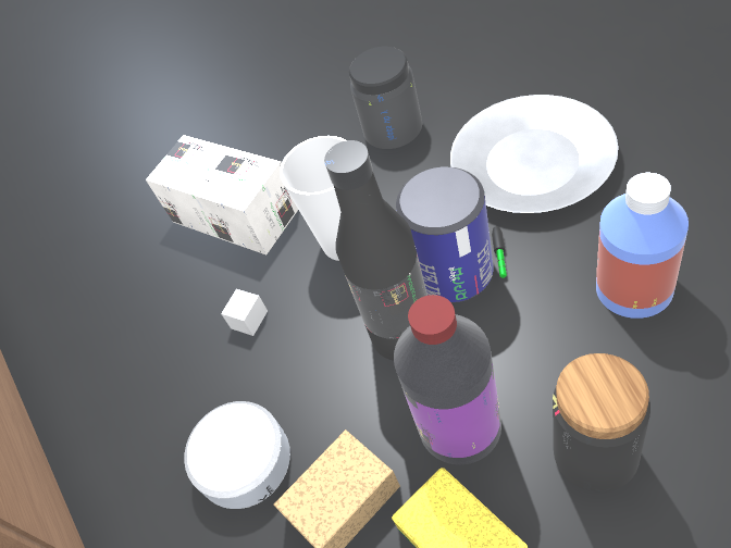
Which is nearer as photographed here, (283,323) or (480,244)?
(480,244)

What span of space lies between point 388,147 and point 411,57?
0.523ft

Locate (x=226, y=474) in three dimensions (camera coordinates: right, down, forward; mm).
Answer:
(-112, 163, 595)

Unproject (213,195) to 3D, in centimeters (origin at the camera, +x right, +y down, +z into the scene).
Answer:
(-15.1, -7.9, 73.2)

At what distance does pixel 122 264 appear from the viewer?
80.3cm

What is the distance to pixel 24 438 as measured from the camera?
657mm

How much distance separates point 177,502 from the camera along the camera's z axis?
627 mm

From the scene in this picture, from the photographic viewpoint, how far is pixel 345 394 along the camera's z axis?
2.149ft

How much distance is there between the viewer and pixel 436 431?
550mm

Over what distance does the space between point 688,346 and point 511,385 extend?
145 millimetres

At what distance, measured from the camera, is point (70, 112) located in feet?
3.246

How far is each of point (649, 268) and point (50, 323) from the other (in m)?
0.591

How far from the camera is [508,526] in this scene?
1.845 feet

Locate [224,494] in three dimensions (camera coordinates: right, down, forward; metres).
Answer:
(-0.113, 0.176, 0.587)

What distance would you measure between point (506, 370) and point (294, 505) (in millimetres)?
211

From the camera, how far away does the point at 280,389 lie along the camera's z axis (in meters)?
0.671

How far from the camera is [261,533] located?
597mm

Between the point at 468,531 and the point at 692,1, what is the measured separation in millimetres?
655

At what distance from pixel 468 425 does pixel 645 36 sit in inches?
20.96
